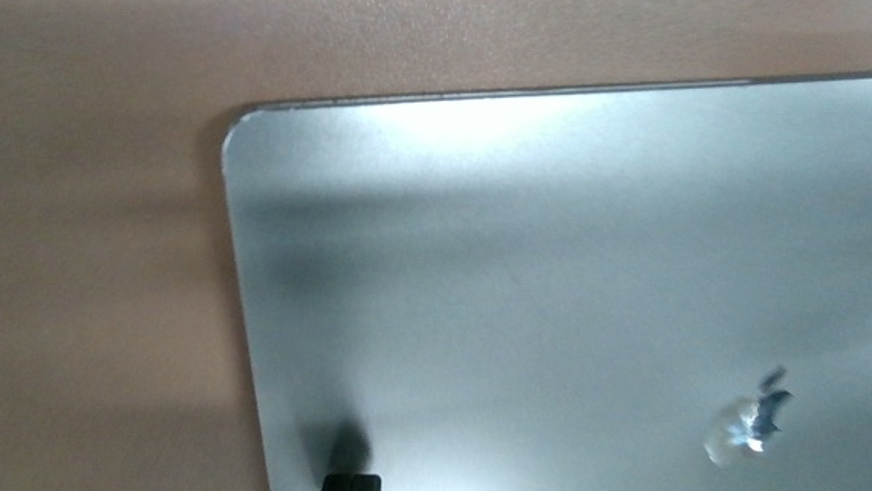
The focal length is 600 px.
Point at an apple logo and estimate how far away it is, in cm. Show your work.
Pixel: (751, 424)
Opposite edges: (709, 455), (791, 394)
Span in pixels = √((791 - 709)² + (455 - 394)²) = 102 px
Actual span ≈ 3.5 cm
Distance = focal length · actual span / span in pixels = 600 · 3.5 / 102 = 20.6 cm
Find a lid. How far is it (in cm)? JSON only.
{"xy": [539, 295], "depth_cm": 15.9}
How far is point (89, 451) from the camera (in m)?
0.15
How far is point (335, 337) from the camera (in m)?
0.15
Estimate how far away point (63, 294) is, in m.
0.14
